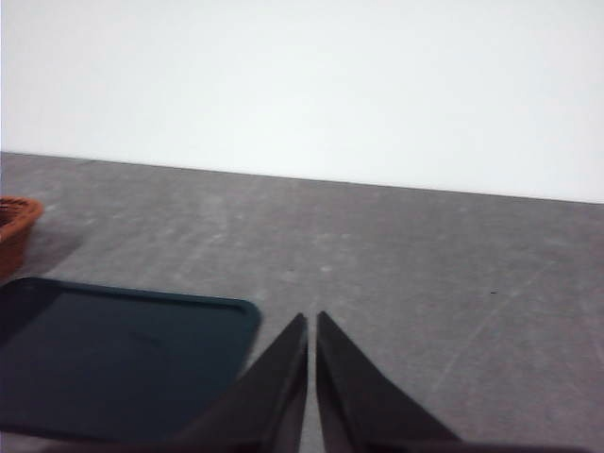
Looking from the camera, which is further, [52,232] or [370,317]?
[52,232]

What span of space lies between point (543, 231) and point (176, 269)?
0.50 metres

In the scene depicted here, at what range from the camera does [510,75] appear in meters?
0.62

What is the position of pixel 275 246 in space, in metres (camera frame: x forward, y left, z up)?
(0.538, 0.044, -0.027)

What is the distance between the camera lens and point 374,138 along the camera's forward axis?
2.278 ft

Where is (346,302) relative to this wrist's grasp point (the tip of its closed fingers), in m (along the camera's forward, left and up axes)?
(0.319, -0.038, -0.051)

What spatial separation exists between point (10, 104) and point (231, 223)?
51.2 cm

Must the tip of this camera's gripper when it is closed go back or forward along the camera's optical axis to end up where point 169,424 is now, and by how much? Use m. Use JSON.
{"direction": "forward", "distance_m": 0.182}

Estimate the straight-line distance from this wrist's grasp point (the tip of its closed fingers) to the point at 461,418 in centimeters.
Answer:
25.8

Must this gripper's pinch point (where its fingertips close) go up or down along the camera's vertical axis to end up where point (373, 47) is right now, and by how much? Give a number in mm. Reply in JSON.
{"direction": "up", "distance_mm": 294}

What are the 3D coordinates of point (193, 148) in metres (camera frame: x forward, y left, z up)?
(0.750, 0.204, 0.135)

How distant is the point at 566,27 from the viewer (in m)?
0.59

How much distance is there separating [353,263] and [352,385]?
1.409 ft

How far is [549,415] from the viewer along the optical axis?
328 millimetres

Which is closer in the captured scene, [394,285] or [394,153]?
[394,285]

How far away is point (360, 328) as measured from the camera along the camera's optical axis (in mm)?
407

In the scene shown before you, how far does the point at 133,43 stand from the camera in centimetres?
68.6

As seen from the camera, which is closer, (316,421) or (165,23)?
(316,421)

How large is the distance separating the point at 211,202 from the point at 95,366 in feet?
1.09

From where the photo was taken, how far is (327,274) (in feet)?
1.60

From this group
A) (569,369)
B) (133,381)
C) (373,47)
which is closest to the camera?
(133,381)

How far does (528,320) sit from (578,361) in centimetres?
5.8

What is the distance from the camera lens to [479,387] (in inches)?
13.81

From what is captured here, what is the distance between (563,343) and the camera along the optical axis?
0.40 meters

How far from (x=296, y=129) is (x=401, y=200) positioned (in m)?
0.21

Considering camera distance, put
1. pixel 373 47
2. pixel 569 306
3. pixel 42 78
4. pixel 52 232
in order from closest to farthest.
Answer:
1. pixel 569 306
2. pixel 52 232
3. pixel 373 47
4. pixel 42 78

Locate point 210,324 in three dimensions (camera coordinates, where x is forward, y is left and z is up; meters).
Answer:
(0.401, 0.093, -0.093)
